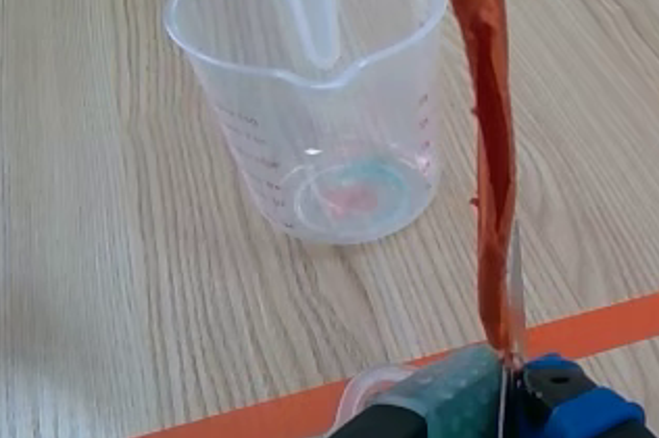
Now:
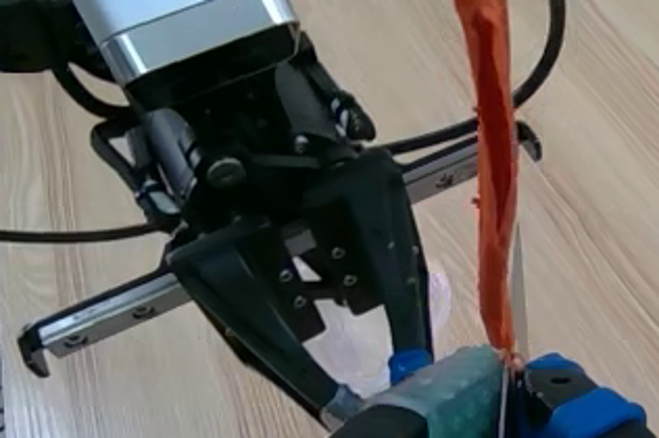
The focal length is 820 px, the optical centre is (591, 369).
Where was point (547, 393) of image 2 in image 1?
on the gripper
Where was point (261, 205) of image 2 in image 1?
out of view
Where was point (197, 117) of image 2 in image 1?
out of view
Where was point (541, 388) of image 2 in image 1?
on the gripper
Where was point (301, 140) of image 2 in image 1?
out of view
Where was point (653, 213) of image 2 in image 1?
out of view
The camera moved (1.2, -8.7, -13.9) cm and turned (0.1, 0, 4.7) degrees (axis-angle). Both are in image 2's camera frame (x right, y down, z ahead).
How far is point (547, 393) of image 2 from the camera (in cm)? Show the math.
In image 1: it moves with the camera, so can't triangulate
Depth by eye ≈ 10.8 cm
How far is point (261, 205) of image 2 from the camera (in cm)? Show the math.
In image 1: out of view, so can't triangulate
Depth by eye ≈ 23.4 cm
